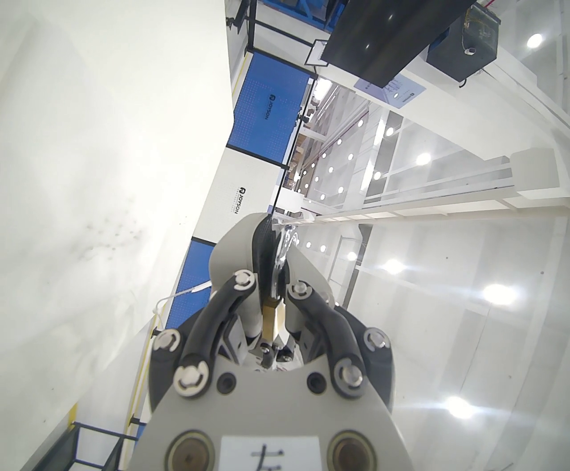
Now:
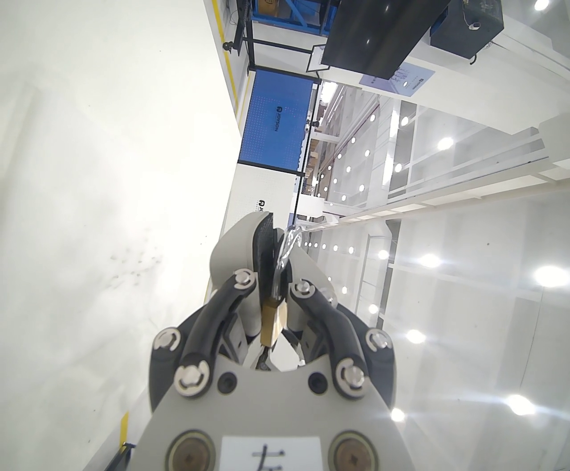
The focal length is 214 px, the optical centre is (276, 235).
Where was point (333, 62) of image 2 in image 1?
[332, 60]
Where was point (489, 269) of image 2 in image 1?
[444, 281]
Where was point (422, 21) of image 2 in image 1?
[423, 36]
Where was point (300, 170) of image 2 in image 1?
[285, 163]
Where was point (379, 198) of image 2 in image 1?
[356, 202]
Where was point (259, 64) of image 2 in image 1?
[258, 46]
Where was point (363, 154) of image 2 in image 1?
[346, 157]
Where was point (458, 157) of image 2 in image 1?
[432, 174]
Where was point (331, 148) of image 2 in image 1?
[316, 146]
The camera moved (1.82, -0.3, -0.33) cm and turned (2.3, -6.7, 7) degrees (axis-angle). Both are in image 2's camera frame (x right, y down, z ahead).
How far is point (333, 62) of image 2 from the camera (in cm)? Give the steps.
Same point in image 1: (332, 60)
Lens distortion: too large to triangulate
Depth by eye ≈ 221.0 cm
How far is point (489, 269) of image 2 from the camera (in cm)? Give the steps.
Same point in image 1: (444, 281)
Lens distortion: too large to triangulate
Depth by eye ≈ 339.2 cm
